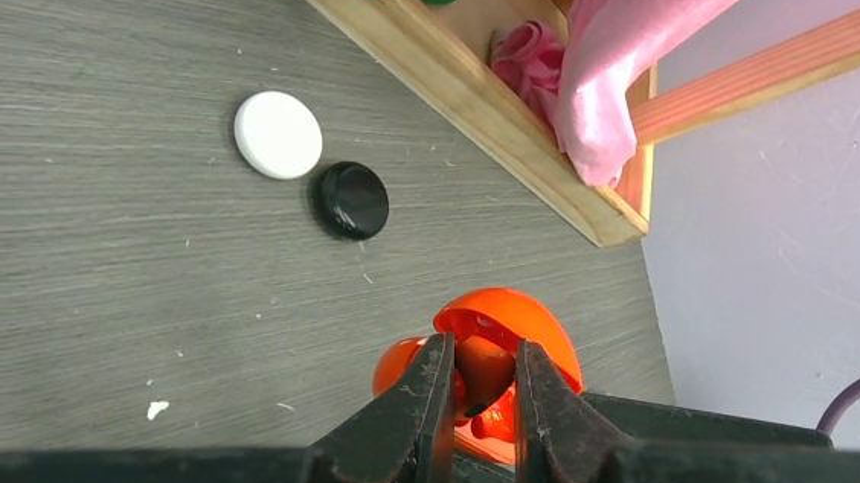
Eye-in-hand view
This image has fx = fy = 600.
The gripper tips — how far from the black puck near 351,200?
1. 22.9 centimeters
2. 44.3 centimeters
1

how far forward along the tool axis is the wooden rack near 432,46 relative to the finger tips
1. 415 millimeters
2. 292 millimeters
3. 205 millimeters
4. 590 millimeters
2

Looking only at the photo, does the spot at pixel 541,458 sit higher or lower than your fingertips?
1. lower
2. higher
1

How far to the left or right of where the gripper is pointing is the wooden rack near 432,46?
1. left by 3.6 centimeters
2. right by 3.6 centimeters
1

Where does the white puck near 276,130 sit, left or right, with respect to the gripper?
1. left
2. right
1

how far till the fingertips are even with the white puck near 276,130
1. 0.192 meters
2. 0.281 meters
1

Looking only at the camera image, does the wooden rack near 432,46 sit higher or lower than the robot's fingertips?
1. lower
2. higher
2

